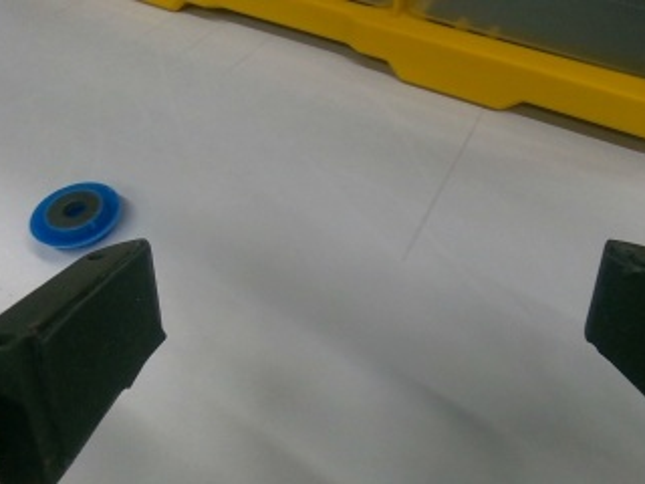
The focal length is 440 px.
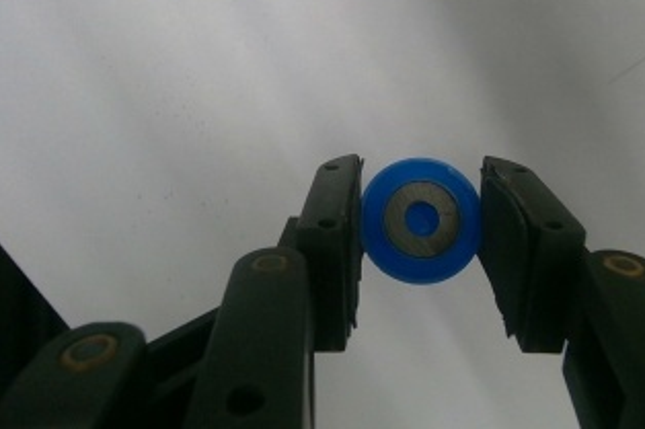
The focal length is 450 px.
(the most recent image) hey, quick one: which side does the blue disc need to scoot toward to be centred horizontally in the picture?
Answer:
left
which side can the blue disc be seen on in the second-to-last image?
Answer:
left
